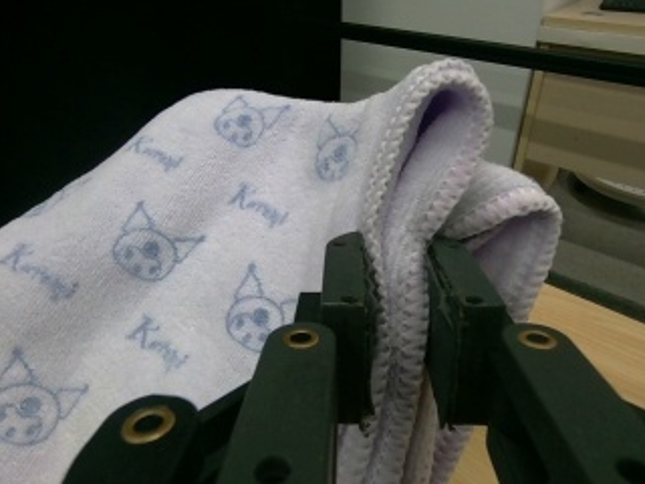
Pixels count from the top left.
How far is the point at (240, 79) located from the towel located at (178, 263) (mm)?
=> I get 1103mm.
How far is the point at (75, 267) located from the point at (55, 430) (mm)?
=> I get 46mm.
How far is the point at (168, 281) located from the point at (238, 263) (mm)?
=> I get 25mm.
